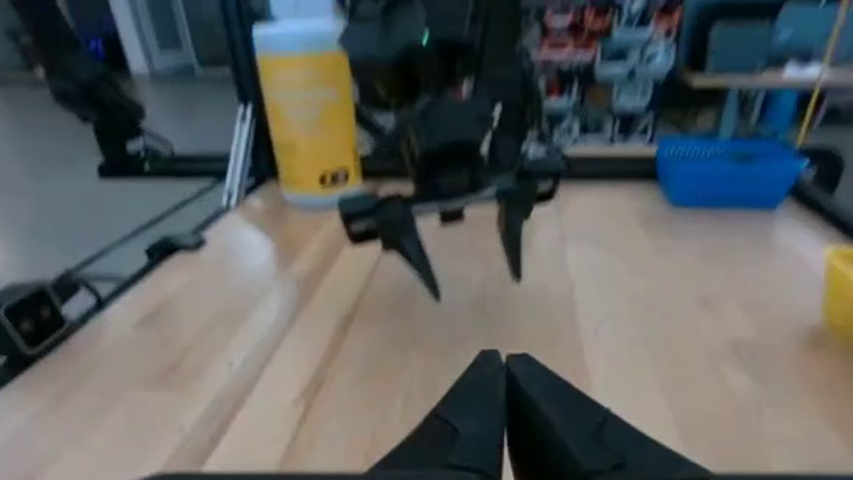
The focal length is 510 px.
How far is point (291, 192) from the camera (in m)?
0.650
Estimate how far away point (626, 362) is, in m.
0.374
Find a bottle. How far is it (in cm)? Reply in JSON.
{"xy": [304, 70], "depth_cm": 57.6}
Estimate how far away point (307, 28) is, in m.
0.564
